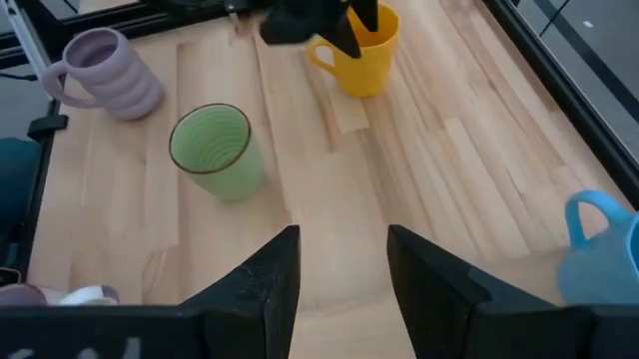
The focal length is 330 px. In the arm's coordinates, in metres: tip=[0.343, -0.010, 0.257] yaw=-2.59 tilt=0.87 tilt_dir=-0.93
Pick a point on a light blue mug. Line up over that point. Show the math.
Light blue mug: pixel (597, 273)
Where the gripper would land: (354, 317)
Gap right in the picture ≈ 0.186 m
Gap up in the picture ≈ 0.022 m
Picture right, in the arm's axes = (cos(yaw), sin(yaw)) = (cos(-2.59), sin(-2.59)) = (-0.852, -0.524)
Picture up, in the arm's axes = (-sin(yaw), cos(yaw)) = (0.524, -0.852)
Move = gap right × picture right + gap up × picture up = 0.186 × (-0.852, -0.524) + 0.022 × (0.524, -0.852) = (-0.147, -0.116) m
Target = tip + move = (0.343, -0.010) + (-0.147, -0.116) = (0.196, -0.126) m
Distance to move = √((-0.147)² + (-0.116)²) = 0.187 m
Lined up before the move (within 0.02 m)? 0.187 ≥ 0.02, so no
